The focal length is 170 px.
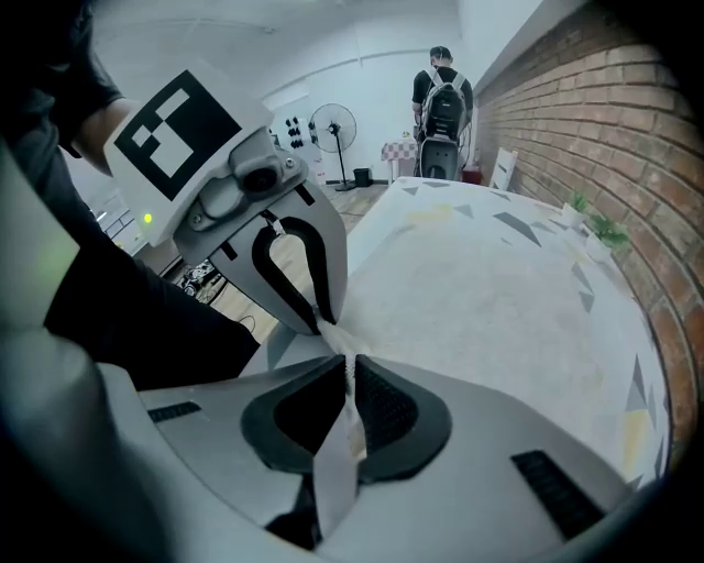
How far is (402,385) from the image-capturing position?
65 millimetres

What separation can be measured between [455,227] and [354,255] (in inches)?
7.18

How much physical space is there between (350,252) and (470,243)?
0.588 feet

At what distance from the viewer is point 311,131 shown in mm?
2453

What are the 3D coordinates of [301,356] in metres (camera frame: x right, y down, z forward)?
(-0.046, 0.070, 0.135)

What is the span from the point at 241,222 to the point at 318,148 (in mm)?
3528

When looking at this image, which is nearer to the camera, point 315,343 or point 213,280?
point 315,343

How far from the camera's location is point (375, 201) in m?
2.156

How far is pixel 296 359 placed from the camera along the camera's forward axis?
0.439 feet

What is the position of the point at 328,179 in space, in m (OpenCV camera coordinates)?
(-0.482, -1.860, 2.890)

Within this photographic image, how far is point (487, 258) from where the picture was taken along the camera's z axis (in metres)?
0.189

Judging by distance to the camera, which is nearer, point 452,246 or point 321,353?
point 321,353

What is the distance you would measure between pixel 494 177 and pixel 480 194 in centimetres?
91.6

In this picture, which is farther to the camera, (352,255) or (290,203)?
(352,255)

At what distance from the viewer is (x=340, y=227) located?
0.119 m

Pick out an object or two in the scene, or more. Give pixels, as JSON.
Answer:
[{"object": "person", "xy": [441, 53]}, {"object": "towel", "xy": [351, 379]}]

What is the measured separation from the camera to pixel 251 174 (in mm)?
69

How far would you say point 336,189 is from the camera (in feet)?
8.810
